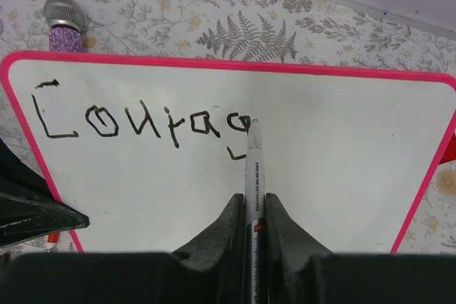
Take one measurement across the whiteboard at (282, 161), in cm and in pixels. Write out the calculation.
Physical span: about 35.3 cm
Opposite edges: (33, 150), (434, 169)
Span in the image = sqrt((434 - 33)^2 + (169 - 150)^2) = 401 px
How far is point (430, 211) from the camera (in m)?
0.419
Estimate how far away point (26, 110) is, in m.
0.235
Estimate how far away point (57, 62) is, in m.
0.212
